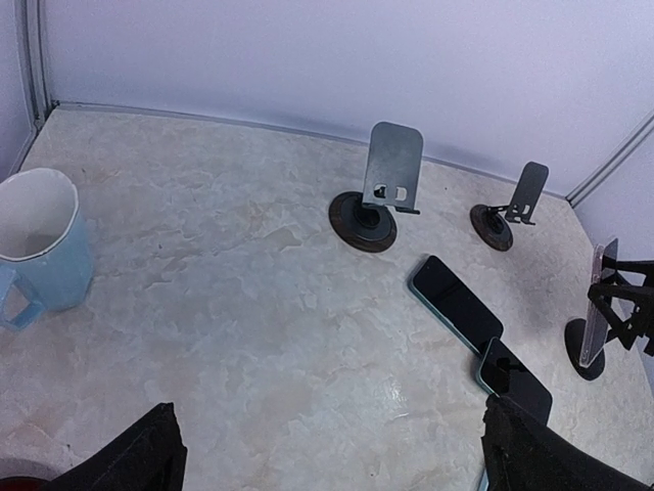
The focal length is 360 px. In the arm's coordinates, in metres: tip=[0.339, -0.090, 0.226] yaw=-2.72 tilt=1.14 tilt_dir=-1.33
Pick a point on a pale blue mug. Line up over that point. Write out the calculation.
Pale blue mug: pixel (46, 261)
Spot straight below the gripper: (235, 459)
Gap right in the picture ≈ -0.157 m
Gap up in the picture ≈ 0.093 m
Picture right, in the arm's axes = (cos(yaw), sin(yaw)) = (cos(-2.72), sin(-2.72)) = (-0.912, -0.409)
Picture up, in the arm's axes = (-sin(yaw), cos(yaw)) = (0.409, -0.912)
Move = gap right * picture right + gap up * picture up = -0.157 * (-0.912, -0.409) + 0.093 * (0.409, -0.912) = (0.181, -0.021) m
New position = tip + move = (0.339, -0.090) + (0.181, -0.021) = (0.520, -0.111) m
Length of the move = sqrt(0.181^2 + (-0.021)^2) = 0.182 m
Lined up before moving (within 0.02 m)? 0.182 >= 0.02, so no
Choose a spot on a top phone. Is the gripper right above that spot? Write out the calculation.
Top phone: pixel (436, 286)
Spot straight below the gripper: (235, 459)
Gap right in the picture ≈ 0.224 m
Gap up in the picture ≈ 0.205 m
Picture right, in the arm's axes = (cos(yaw), sin(yaw)) = (cos(-2.72), sin(-2.72)) = (-0.912, -0.409)
Picture up, in the arm's axes = (-sin(yaw), cos(yaw)) = (0.409, -0.912)
Move = gap right * picture right + gap up * picture up = 0.224 * (-0.912, -0.409) + 0.205 * (0.409, -0.912) = (-0.120, -0.279) m
New position = tip + move = (0.339, -0.090) + (-0.120, -0.279) = (0.219, -0.369) m
Length of the move = sqrt((-0.120)^2 + (-0.279)^2) = 0.304 m
Lined up (within 0.02 m)? 0.304 >= 0.02, so no
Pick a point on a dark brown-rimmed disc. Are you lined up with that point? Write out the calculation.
Dark brown-rimmed disc: pixel (369, 229)
Spot straight below the gripper: (235, 459)
Gap right in the picture ≈ 0.134 m
Gap up in the picture ≈ 0.269 m
Picture right, in the arm's axes = (cos(yaw), sin(yaw)) = (cos(-2.72), sin(-2.72)) = (-0.912, -0.409)
Picture up, in the arm's axes = (-sin(yaw), cos(yaw)) = (0.409, -0.912)
Move = gap right * picture right + gap up * picture up = 0.134 * (-0.912, -0.409) + 0.269 * (0.409, -0.912) = (-0.012, -0.300) m
New position = tip + move = (0.339, -0.090) + (-0.012, -0.300) = (0.327, -0.390) m
Length of the move = sqrt((-0.012)^2 + (-0.300)^2) = 0.300 m
Lined up (within 0.02 m)? 0.300 >= 0.02, so no
